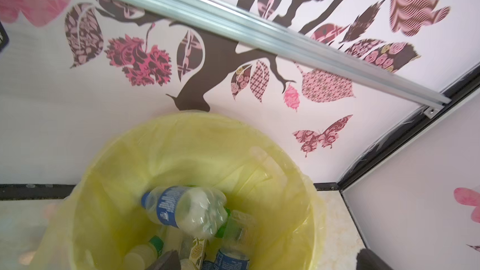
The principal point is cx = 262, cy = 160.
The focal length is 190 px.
- Please provide the x, y, z coordinates, in mm, of the blue-labelled bottle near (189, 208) in a frame centered at the closed fingertips of the gripper and aligned with the camera (x right, y down, z forward).
= (-104, 17, 161)
